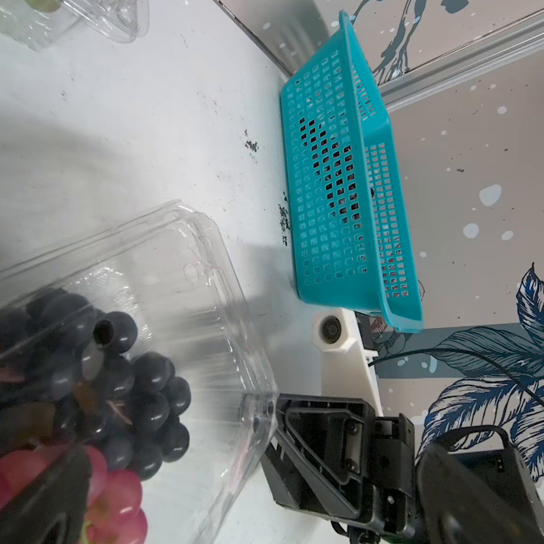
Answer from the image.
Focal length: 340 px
lateral/vertical alignment correction for the container @ <37, 6>
A) right by 9.9cm / down by 11.8cm
B) left by 9.9cm / down by 11.8cm
C) right by 9.9cm / up by 11.8cm
D) left by 9.9cm / up by 11.8cm
D
L/R offset to the turquoise basket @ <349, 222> from the tips?
A) left by 10.3cm
B) right by 10.3cm
B
If the end effector travels 10cm straight along where it's pointed, does it stop short of the turquoise basket?
A) Yes
B) No
A
Quick one: depth of the container @ <37, 6>?
A) 8.5cm
B) 15.6cm
B
